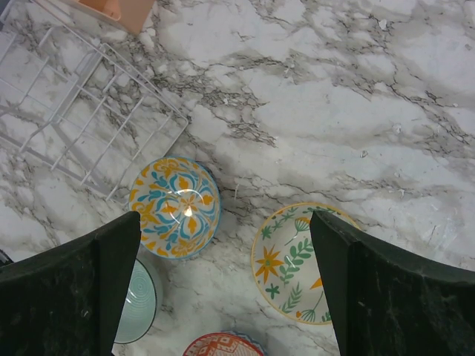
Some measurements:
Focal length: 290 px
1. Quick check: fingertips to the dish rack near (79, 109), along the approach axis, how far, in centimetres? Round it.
30 cm
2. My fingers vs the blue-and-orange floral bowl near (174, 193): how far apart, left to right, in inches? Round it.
3 in left
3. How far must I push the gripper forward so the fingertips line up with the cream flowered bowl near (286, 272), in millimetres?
51 mm
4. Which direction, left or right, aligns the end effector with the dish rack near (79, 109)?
left
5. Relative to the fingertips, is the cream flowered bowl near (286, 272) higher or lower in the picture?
lower
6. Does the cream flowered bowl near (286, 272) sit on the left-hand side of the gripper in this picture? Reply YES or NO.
NO
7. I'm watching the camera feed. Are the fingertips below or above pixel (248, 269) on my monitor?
above
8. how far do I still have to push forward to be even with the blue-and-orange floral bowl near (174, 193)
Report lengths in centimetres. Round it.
16 cm
